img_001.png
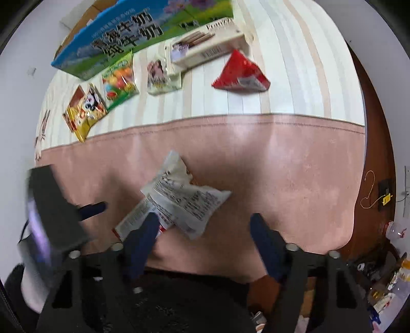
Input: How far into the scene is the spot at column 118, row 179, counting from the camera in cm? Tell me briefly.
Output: 23.0 centimeters from the camera.
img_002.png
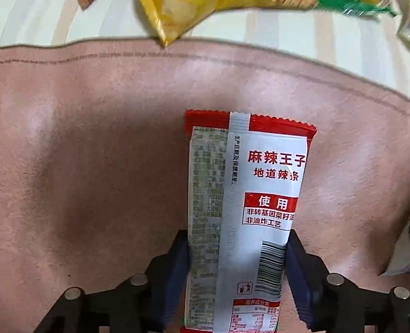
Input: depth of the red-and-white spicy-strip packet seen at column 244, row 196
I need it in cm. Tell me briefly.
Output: Looks like 11.2 centimeters.
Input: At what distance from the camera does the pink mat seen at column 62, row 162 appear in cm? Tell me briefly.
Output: About 13.6 centimeters.
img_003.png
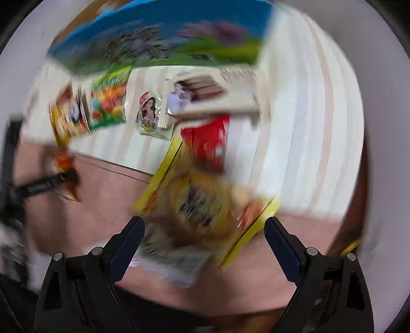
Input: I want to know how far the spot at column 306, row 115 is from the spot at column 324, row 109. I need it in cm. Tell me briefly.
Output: ~3.1 centimeters
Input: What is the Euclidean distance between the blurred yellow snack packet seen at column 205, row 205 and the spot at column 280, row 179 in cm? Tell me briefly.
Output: About 8.1 centimeters apart.
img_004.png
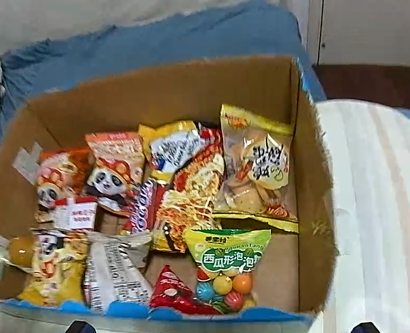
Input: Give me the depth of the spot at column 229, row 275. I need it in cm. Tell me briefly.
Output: It's 26.3 centimeters away.
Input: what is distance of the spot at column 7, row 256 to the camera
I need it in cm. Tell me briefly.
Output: 31.8 centimeters, roughly.
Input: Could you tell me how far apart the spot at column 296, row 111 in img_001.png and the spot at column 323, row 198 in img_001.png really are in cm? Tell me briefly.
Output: Around 11.9 centimeters.
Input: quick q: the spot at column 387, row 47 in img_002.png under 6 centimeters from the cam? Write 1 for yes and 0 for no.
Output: 0
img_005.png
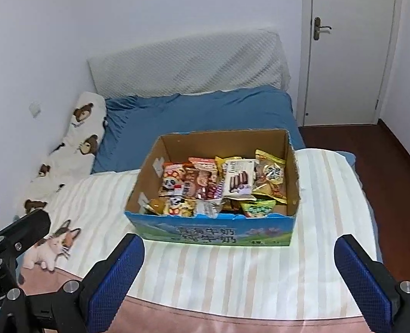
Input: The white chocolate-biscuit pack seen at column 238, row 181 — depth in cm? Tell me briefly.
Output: Depth: 51.3 centimeters.
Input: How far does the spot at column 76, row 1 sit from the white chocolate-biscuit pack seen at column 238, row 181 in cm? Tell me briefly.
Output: 202.2 centimeters or so.
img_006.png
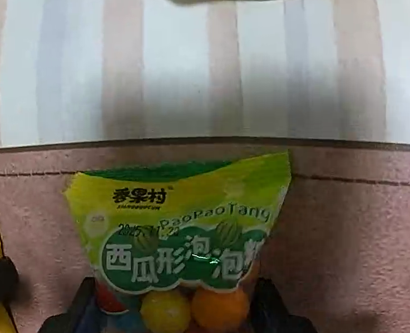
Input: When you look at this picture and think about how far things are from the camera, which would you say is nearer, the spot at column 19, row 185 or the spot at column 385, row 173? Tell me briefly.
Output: I'd say the spot at column 385, row 173.
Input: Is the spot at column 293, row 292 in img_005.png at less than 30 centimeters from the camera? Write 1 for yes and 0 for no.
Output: 0
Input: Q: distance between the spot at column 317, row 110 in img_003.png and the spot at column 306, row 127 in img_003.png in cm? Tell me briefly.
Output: They're about 2.9 centimeters apart.
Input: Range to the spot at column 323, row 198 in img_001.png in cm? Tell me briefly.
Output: I'd estimate 16.4 centimeters.
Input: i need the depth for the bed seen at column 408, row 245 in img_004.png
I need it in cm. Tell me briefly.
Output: Approximately 26.9 centimeters.
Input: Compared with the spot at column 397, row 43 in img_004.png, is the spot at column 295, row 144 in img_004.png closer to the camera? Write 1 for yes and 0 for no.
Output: 1
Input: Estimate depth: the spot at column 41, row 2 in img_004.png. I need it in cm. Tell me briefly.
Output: The camera is 137.3 centimeters from the spot at column 41, row 2 in img_004.png.
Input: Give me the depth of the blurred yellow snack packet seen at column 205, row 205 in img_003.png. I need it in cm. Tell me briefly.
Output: Estimated at 15.7 centimeters.
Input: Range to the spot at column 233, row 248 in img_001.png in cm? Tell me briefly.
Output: Its depth is about 22.2 centimeters.
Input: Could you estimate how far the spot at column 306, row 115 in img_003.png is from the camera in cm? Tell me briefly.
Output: Approximately 14.0 centimeters.
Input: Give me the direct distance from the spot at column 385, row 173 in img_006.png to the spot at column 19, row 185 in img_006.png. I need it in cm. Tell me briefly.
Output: Just about 13.8 centimeters.
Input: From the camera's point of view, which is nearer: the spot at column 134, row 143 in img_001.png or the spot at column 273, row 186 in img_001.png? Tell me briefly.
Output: The spot at column 273, row 186 in img_001.png is closer.
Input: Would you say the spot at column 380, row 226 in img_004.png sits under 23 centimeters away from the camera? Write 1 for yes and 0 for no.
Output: 0
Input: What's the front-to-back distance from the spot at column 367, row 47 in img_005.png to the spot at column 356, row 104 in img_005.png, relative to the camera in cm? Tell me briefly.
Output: 38.5 centimeters more distance.
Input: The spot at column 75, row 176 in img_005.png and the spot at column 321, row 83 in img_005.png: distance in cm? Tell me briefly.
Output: ~199.8 centimeters
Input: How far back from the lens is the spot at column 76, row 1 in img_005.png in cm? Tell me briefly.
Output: I'd estimate 138.8 centimeters.
